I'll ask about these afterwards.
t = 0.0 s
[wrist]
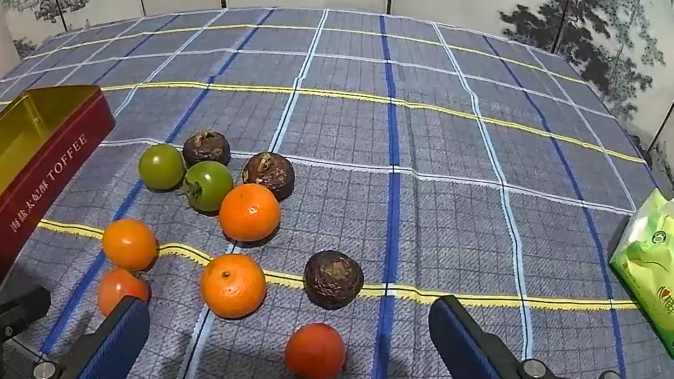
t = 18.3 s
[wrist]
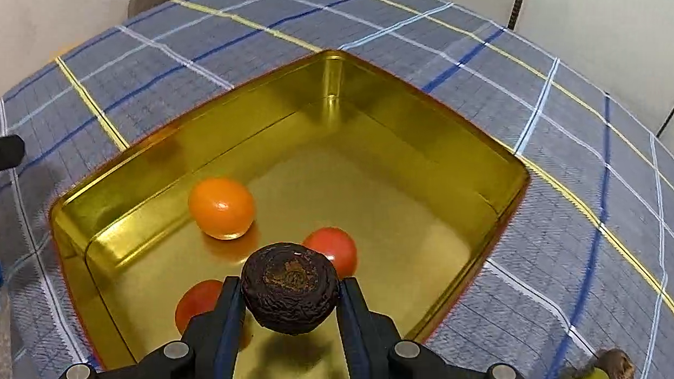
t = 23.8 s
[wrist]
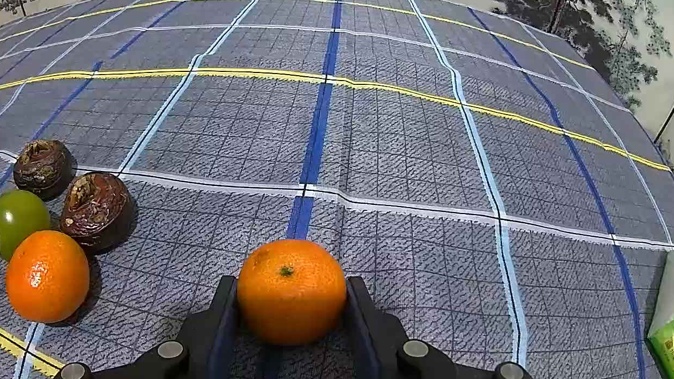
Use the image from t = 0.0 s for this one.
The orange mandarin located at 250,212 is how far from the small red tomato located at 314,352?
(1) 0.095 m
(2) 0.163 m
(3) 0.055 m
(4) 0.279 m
1
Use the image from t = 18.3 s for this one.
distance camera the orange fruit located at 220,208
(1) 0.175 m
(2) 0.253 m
1
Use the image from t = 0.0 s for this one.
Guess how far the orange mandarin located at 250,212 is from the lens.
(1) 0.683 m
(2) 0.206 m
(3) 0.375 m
2
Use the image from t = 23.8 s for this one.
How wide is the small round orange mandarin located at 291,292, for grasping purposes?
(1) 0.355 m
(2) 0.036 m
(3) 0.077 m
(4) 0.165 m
2
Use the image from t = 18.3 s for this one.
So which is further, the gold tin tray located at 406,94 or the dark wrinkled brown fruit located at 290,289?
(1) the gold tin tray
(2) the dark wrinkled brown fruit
1
